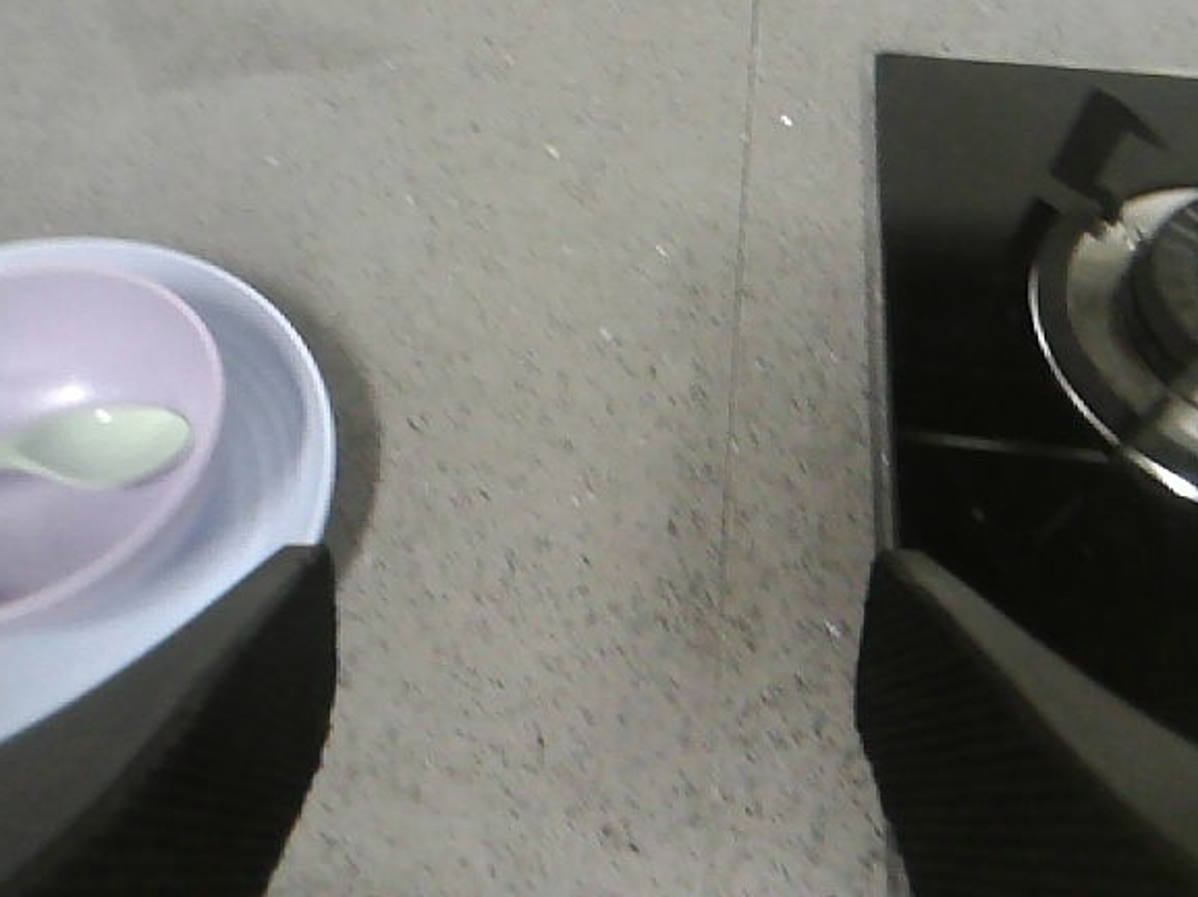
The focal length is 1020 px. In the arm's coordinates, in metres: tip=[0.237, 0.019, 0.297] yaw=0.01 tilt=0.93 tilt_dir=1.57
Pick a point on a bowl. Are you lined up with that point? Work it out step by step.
Bowl: pixel (40, 337)
Going straight down, the gripper lands at: (571, 863)
Error right in the image ≈ -0.200 m
Error up in the image ≈ 0.173 m
Image right, in the arm's axes = (cos(yaw), sin(yaw)) = (cos(0.01), sin(0.01)) = (1.000, 0.010)
Image up, in the arm's axes = (-sin(yaw), cos(yaw)) = (-0.010, 1.000)
Move = error right · image right + error up · image up = -0.200 · (1.000, 0.010) + 0.173 · (-0.010, 1.000) = (-0.202, 0.171) m
Goal = tip + move = (0.237, 0.019) + (-0.202, 0.171) = (0.035, 0.190) m
Length of the move = √((-0.202)² + 0.171²) = 0.265 m
Lined up (within 0.02 m)? 0.265 ≥ 0.02, so no
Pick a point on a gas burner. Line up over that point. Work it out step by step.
Gas burner: pixel (1149, 300)
Going straight down, the gripper lands at: (571, 863)
Error right in the image ≈ 0.217 m
Error up in the image ≈ 0.197 m
Image right, in the arm's axes = (cos(yaw), sin(yaw)) = (cos(0.01), sin(0.01)) = (1.000, 0.010)
Image up, in the arm's axes = (-sin(yaw), cos(yaw)) = (-0.010, 1.000)
Move = error right · image right + error up · image up = 0.217 · (1.000, 0.010) + 0.197 · (-0.010, 1.000) = (0.215, 0.199) m
Goal = tip + move = (0.237, 0.019) + (0.215, 0.199) = (0.452, 0.218) m
Length of the move = √(0.215² + 0.199²) = 0.293 m
Lined up before moving (within 0.02 m)? 0.293 ≥ 0.02, so no
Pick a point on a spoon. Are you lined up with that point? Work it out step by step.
Spoon: pixel (88, 445)
Going straight down, the gripper lands at: (571, 863)
Error right in the image ≈ -0.173 m
Error up in the image ≈ 0.131 m
Image right, in the arm's axes = (cos(yaw), sin(yaw)) = (cos(0.01), sin(0.01)) = (1.000, 0.010)
Image up, in the arm's axes = (-sin(yaw), cos(yaw)) = (-0.010, 1.000)
Move = error right · image right + error up · image up = -0.173 · (1.000, 0.010) + 0.131 · (-0.010, 1.000) = (-0.174, 0.129) m
Goal = tip + move = (0.237, 0.019) + (-0.174, 0.129) = (0.063, 0.148) m
Length of the move = √((-0.174)² + 0.129²) = 0.217 m
Lined up (within 0.02 m)? 0.217 ≥ 0.02, so no
